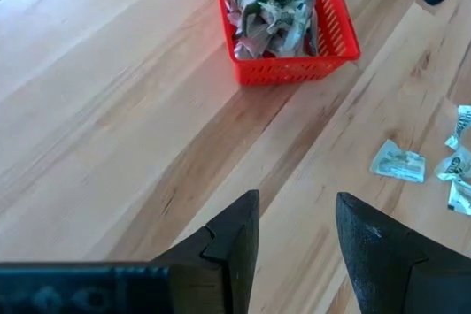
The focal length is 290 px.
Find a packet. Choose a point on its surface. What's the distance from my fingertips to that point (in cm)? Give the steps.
Where the fingertips would meet: at (302, 207), depth ~ 11.0 cm
Packet: at (398, 164), depth ~ 28.6 cm
Ahead = object depth - fingertip depth = 28.6 - 11.0 = 17.6 cm
Right of the fingertips ~ 11.3 cm
Down from the fingertips ~ -1.3 cm
Distance = sqrt(ahead**2 + right**2 + down**2) = sqrt(17.6**2 + 11.3**2 + (-1.3)**2) = 21.0 cm
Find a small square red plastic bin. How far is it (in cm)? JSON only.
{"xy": [270, 70], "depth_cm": 24.5}
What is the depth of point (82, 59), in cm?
25.1
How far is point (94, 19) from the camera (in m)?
0.264
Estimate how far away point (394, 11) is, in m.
0.352
